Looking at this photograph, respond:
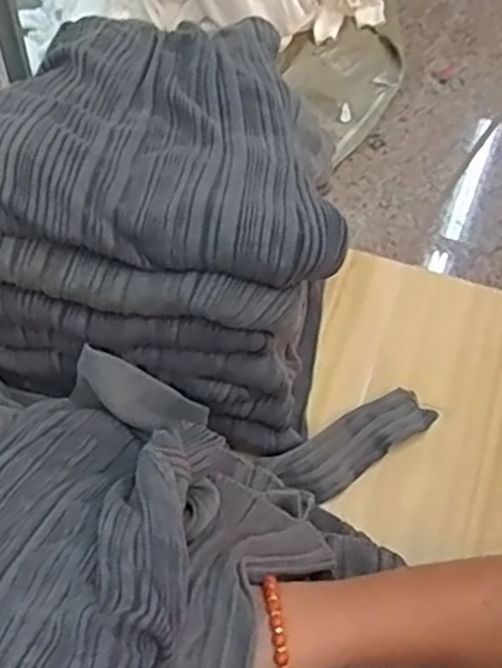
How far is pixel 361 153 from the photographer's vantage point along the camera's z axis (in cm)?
176.3

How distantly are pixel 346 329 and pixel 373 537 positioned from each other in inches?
6.84

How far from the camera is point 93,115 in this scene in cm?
49.3

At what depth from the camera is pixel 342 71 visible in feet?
6.210

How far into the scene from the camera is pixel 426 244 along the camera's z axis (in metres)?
1.639

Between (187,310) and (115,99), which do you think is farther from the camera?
(115,99)

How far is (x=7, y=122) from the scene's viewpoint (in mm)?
465

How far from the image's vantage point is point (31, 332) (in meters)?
0.517

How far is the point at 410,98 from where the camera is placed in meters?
1.875

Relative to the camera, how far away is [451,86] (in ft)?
6.260

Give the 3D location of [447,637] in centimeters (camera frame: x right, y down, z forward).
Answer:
(10.6, 16.5, 41.7)

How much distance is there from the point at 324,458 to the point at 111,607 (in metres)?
0.213

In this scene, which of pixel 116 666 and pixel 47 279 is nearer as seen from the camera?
pixel 116 666

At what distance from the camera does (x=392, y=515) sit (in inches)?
21.37

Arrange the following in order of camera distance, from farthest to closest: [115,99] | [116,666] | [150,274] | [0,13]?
1. [0,13]
2. [115,99]
3. [150,274]
4. [116,666]

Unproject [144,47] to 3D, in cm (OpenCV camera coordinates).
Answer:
(-7.7, -20.4, 54.5)

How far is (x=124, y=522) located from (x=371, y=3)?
188.6cm

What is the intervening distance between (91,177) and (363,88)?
1.549m

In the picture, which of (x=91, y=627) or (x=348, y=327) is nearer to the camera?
(x=91, y=627)

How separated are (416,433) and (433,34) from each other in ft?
5.525

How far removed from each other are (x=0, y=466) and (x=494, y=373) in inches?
15.25

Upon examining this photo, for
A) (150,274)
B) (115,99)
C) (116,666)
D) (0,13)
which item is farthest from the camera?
(0,13)

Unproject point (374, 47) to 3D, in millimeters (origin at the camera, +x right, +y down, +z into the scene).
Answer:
(304, -710, 1947)
